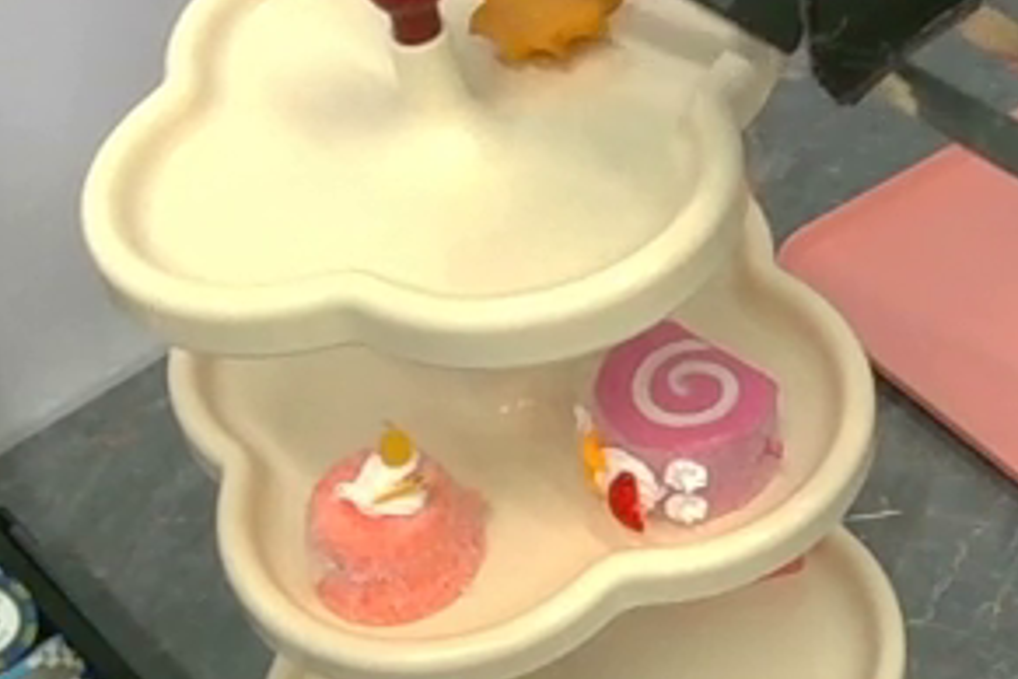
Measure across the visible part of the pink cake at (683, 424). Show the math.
Actual span ≈ 6.3 cm
Edges: (588, 472), (773, 379)
Span in pixels = √((773 − 588)² + (472 − 379)²) = 207 px
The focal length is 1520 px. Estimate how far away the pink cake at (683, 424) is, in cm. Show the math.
Depth = focal length × actual span / span in pixels = 1520 × 6.3 / 207 = 46.3 cm
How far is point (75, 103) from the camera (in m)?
0.686
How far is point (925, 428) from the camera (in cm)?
65.7
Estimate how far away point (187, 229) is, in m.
0.403
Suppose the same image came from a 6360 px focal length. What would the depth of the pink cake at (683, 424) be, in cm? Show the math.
Depth = focal length × actual span / span in pixels = 6360 × 6.3 / 207 = 193.6 cm
